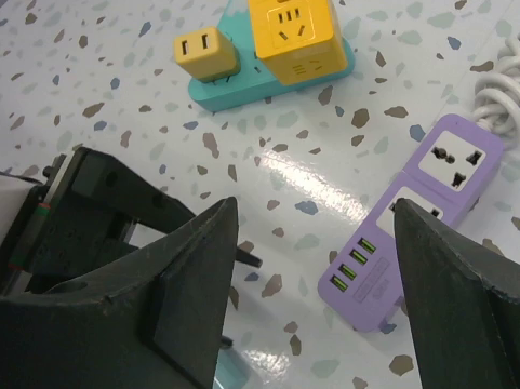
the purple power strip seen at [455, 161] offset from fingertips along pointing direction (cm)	10.0
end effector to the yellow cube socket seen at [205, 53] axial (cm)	19.5
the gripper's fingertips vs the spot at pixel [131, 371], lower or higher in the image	higher
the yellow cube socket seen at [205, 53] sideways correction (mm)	88 left
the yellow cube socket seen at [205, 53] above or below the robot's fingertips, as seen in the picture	above
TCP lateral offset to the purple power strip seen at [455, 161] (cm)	9.4 right
